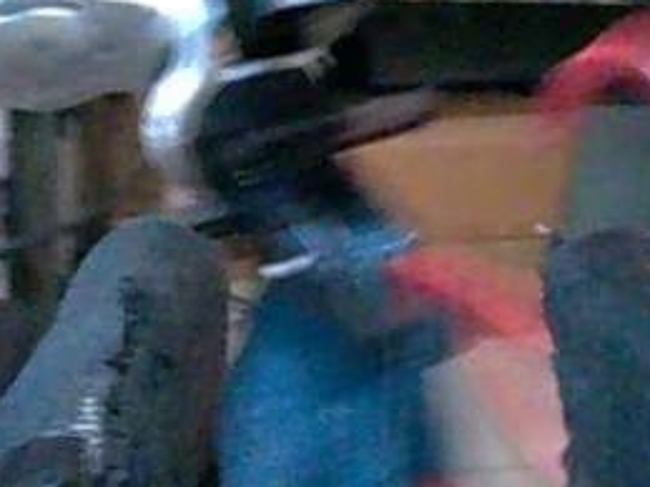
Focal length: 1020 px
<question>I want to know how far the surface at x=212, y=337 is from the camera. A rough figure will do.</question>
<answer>8 centimetres</answer>
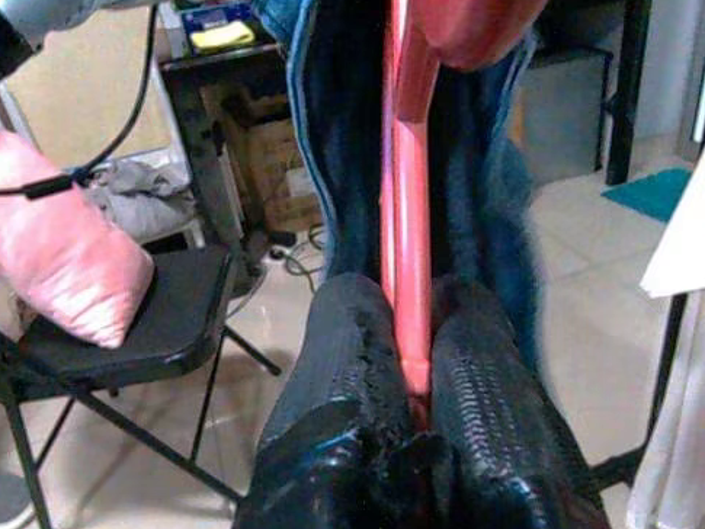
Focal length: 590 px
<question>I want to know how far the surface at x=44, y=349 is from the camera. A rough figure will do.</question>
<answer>95 centimetres</answer>
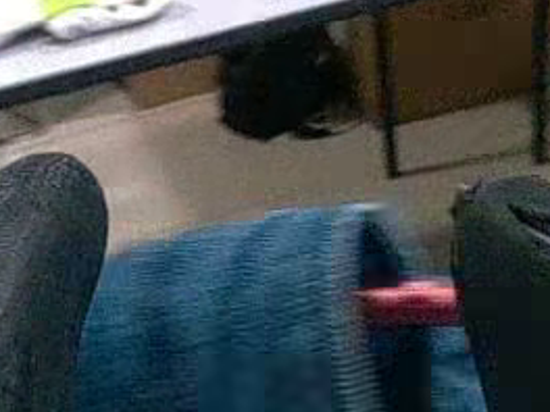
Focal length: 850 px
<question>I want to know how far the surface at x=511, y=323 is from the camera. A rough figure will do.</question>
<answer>9 centimetres</answer>
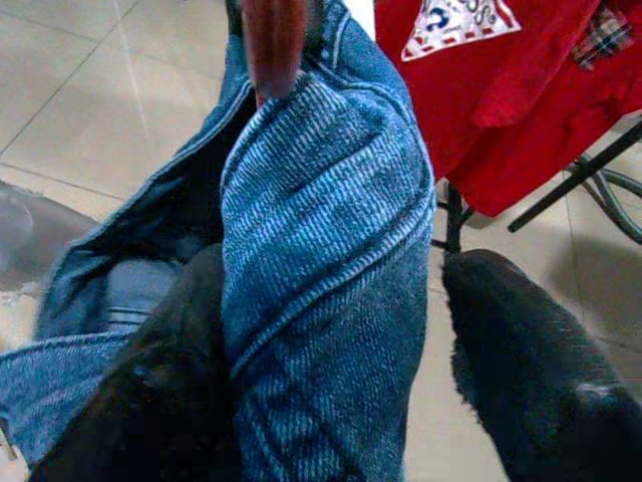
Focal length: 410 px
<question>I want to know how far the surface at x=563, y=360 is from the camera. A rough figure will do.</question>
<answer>6 centimetres</answer>
